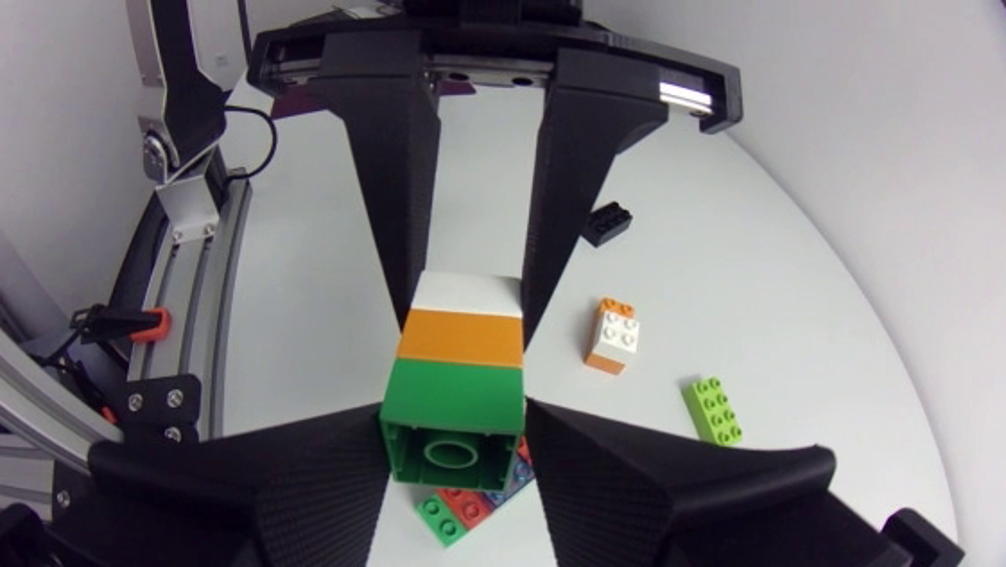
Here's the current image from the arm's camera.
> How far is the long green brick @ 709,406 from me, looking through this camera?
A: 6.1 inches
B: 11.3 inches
B: 11.3 inches
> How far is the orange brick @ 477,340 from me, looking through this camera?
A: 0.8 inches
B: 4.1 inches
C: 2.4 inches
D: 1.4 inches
B: 4.1 inches
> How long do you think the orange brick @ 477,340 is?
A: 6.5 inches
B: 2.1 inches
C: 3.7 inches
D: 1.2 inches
D: 1.2 inches
